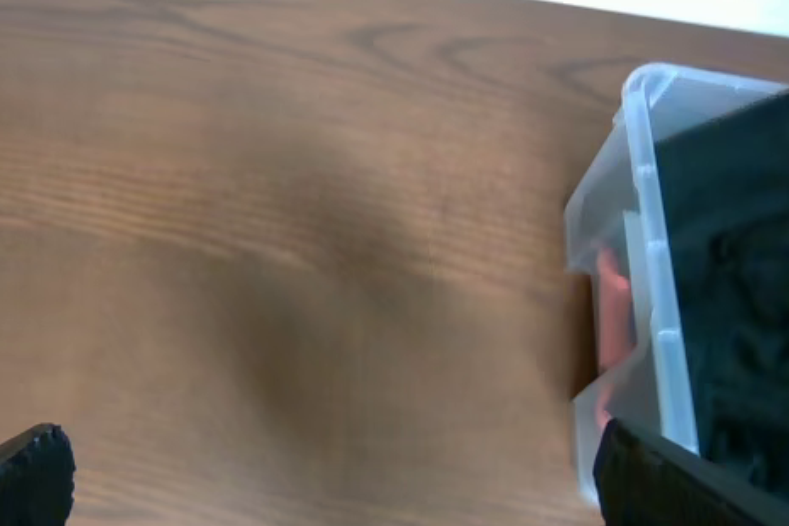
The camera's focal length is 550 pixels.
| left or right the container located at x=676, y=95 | Right. |
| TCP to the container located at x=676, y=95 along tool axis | 29 centimeters. |
